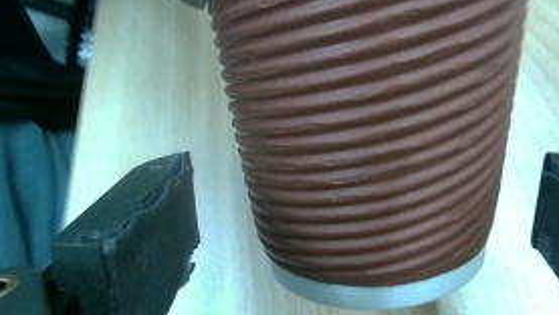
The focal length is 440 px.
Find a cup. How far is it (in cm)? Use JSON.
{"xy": [368, 7], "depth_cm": 8.0}
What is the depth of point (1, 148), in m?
0.238
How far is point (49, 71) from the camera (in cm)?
27.9
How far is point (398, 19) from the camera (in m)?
0.080
